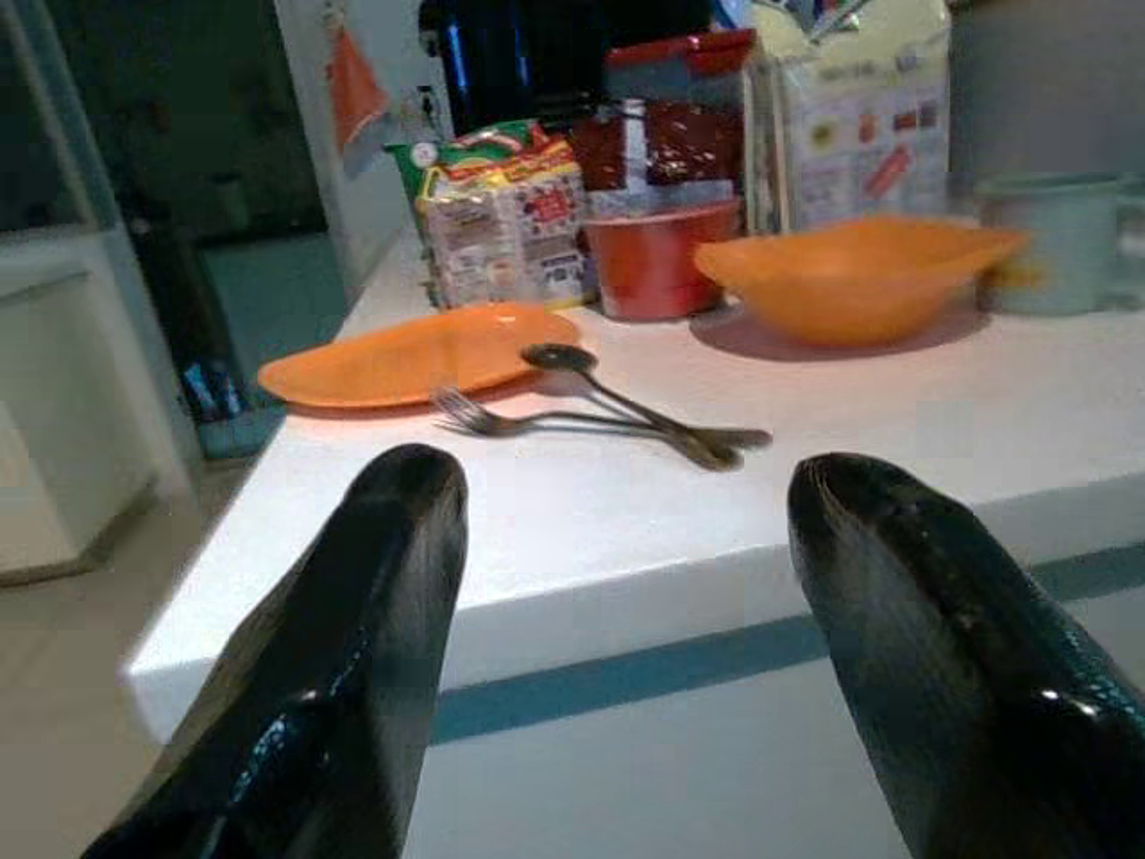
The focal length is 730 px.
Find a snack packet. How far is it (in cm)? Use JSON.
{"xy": [507, 213], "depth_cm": 59.9}
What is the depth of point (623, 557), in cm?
26.1
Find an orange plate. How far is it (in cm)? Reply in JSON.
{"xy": [423, 357], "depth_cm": 54.0}
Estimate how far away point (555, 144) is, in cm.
61.9
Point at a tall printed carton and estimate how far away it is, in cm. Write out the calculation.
Pixel: (857, 111)
Opposite edges: (748, 117), (949, 117)
Size in pixels = 949 - 748 = 201 px
Actual size: about 14.5 cm
Depth = focal length * actual size / size in pixels = 730 * 14.5 / 201 = 52.7 cm
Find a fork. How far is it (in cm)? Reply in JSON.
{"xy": [535, 421], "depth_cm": 38.6}
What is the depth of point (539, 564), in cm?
26.3
